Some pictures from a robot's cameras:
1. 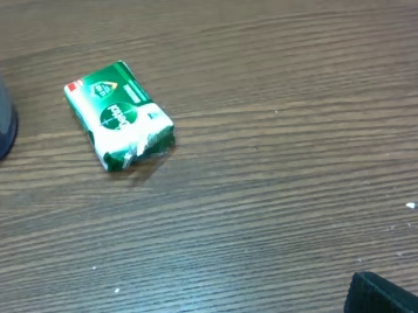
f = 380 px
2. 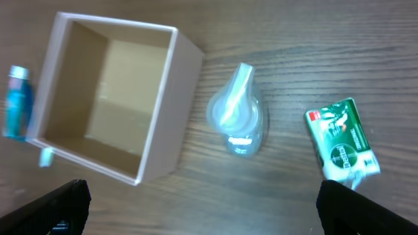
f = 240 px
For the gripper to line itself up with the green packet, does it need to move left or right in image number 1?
left
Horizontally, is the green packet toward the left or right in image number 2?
right
